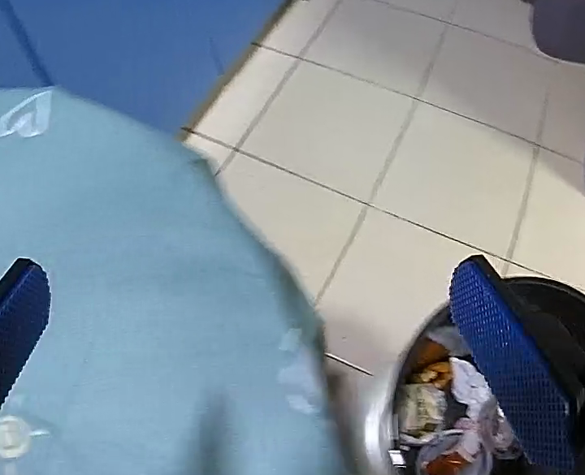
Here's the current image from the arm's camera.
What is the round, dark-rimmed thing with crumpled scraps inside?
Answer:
It is a trash bin.
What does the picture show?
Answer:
A table covered with a light blue-green cloth stands on a tiled floor, with an open bin of trash beside it and blue gripper fingers at the edges.
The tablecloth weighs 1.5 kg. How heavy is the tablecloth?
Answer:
1.5 kg
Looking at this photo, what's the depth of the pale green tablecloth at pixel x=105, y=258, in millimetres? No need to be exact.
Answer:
Around 273 millimeters.
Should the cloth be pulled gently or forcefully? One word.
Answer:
Gently
